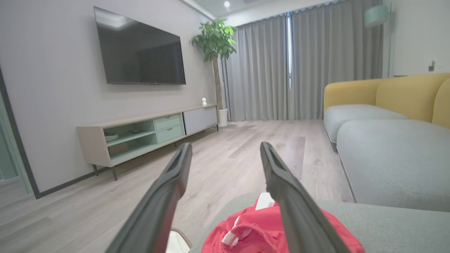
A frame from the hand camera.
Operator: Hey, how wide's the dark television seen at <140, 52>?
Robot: ~73.4 cm
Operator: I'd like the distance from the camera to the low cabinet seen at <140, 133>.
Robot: ~183.0 cm
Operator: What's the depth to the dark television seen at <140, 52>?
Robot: ~200.3 cm
